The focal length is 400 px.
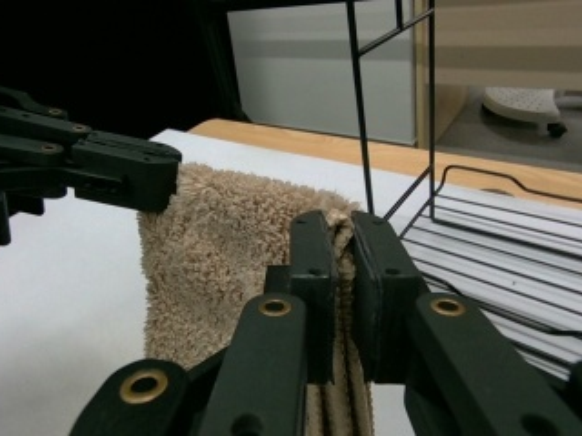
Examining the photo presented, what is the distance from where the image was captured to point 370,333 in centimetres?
8.0

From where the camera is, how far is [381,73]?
1.551m

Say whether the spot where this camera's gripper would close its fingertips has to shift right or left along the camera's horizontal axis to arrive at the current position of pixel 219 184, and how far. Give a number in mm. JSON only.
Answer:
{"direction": "left", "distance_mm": 40}

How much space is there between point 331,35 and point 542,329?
1.506 metres

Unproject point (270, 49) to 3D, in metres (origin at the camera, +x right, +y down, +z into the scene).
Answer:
(-0.092, -0.750, 1.759)

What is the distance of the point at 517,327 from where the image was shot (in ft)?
0.900

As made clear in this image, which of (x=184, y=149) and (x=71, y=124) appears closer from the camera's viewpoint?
(x=71, y=124)

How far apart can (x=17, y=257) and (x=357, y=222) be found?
513mm

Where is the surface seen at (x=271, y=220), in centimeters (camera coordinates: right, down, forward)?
(-0.6, 0.1, 13.1)

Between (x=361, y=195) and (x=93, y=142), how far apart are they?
32.1cm

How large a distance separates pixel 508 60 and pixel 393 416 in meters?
1.360

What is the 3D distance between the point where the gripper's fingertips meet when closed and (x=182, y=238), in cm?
7.8

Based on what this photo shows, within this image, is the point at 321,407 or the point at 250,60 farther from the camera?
the point at 250,60

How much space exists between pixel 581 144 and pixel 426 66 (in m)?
0.691

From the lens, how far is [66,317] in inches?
14.78

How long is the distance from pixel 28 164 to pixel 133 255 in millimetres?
296

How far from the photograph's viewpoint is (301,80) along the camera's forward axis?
1.759 metres

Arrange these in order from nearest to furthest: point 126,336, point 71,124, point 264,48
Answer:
1. point 71,124
2. point 126,336
3. point 264,48

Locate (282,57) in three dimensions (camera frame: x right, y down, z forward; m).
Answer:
(-0.035, -0.711, 1.742)

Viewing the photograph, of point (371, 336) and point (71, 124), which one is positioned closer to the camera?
point (371, 336)

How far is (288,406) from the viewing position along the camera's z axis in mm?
45

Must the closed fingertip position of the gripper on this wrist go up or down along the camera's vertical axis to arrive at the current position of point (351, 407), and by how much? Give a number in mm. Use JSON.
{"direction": "down", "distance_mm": 38}

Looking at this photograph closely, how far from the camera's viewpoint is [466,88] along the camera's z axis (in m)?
1.942

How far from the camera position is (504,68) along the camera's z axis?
1278 millimetres

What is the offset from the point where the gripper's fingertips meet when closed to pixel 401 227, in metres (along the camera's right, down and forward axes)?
(0.096, 0.003, 0.272)

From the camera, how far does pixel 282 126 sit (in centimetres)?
197.8

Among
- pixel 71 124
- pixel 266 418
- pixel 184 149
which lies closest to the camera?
pixel 266 418
